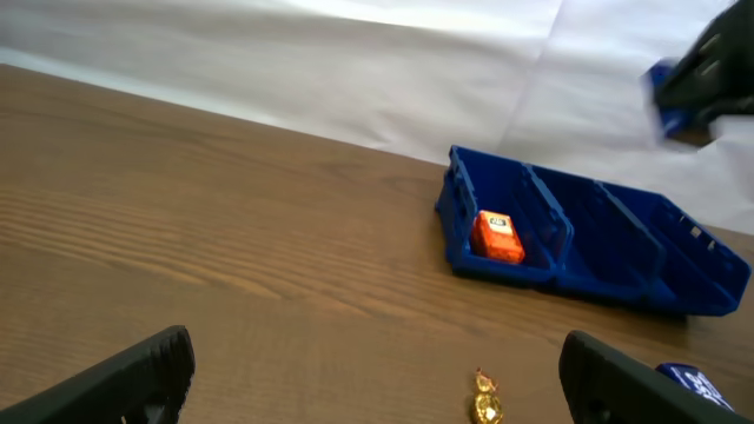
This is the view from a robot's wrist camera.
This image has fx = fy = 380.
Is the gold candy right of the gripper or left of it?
Right.
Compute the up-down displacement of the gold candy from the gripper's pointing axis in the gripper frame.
0.173 metres down.
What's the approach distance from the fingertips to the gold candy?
0.122 metres.
